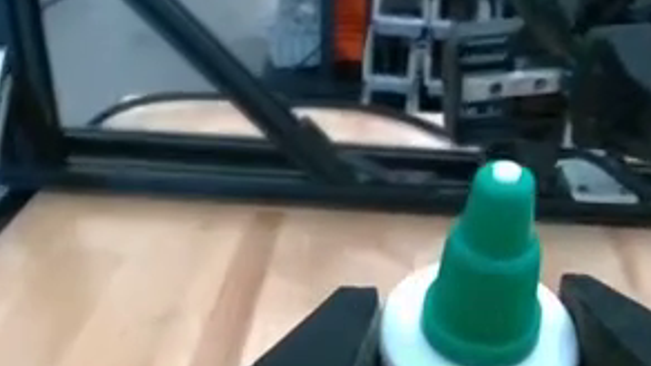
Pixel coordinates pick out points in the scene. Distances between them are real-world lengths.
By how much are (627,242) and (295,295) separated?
239 mm

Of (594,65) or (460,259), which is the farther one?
(594,65)

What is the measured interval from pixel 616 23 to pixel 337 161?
261mm

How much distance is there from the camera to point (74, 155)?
578 millimetres

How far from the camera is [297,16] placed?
2623 millimetres

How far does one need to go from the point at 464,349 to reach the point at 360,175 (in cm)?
44.4

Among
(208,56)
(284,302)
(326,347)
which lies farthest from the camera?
(208,56)

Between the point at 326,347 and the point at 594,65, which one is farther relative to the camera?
the point at 594,65

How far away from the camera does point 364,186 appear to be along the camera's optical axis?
1.727 feet

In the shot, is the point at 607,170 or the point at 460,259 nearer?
the point at 460,259

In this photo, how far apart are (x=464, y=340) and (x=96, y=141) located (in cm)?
53.3

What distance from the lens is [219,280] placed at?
18.13 inches

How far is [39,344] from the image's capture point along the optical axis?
40.9cm

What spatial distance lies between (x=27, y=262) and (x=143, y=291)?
8.3 centimetres

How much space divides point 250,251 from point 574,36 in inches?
10.35

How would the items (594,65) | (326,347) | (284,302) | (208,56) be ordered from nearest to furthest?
1. (326,347)
2. (594,65)
3. (284,302)
4. (208,56)

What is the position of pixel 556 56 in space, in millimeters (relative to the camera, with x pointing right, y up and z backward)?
(106, 58, -321)

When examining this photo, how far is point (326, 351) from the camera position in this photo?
0.08m

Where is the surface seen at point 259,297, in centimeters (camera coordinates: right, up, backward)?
(-3.8, -7.0, -44.5)

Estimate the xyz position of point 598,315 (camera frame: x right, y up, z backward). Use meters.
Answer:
(0.034, -0.017, -0.087)

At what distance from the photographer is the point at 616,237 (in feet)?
1.64

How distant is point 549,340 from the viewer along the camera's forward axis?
90 mm

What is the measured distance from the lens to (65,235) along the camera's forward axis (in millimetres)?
503
